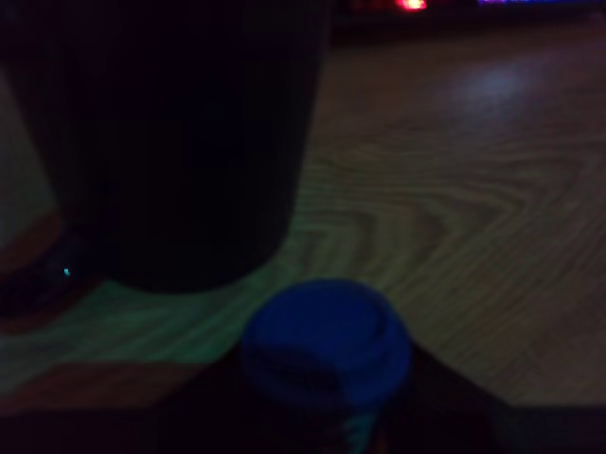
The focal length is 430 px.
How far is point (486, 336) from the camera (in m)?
0.141
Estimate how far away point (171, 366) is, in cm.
11.9
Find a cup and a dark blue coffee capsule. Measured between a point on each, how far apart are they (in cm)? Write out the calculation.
Cup: at (188, 143), depth ~ 9.5 cm
Dark blue coffee capsule: at (327, 344), depth ~ 8.4 cm
Difference in the image plane ~ 5.2 cm
Depth difference = 9.5 - 8.4 = 1.1 cm
Straight-line distance = sqrt(difference in the image plane**2 + depth difference**2) = sqrt(5.2**2 + 1.1**2) = 5.3 cm
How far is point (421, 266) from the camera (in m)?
0.155
